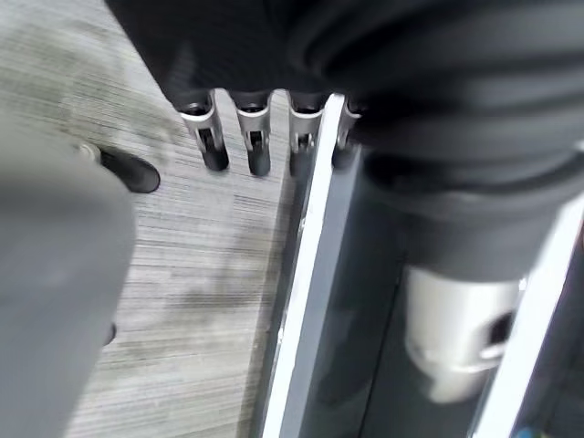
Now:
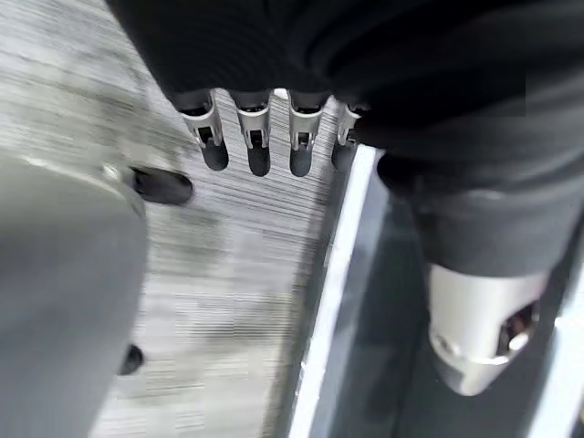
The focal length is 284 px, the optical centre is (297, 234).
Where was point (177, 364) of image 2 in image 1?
[153, 335]
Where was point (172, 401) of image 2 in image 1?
[152, 372]
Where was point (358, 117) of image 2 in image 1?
on the gripper
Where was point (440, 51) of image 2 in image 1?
on the gripper
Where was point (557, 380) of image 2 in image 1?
hidden
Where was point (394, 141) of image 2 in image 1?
on the gripper
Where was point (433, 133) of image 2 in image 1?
on the gripper
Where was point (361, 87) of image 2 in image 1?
on the gripper
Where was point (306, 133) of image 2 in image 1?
on the gripper
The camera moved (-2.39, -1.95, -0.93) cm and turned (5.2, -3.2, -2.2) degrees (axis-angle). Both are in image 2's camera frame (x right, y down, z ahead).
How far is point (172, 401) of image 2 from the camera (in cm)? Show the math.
In image 1: (152, 372)
Lens distortion: small
Without the rotation = (152, 372) rotated by (-5.2, 3.2, 2.2) degrees = (159, 395)
Shift in x = 159 - 172 = -13 px
Pixels from centre = 159 - 297 = -138 px
Depth = (focal length * move right - pixels from centre * move ahead) / shift = (284 * (-2.39) - (-138) * (-0.93)) / (-13) = (-678.76 - 128.34) / (-13) = -807.1 / (-13) = 62.1 cm
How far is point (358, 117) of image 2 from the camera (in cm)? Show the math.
In image 1: it moves with the camera, so can't triangulate
Depth ≈ 7.4 cm
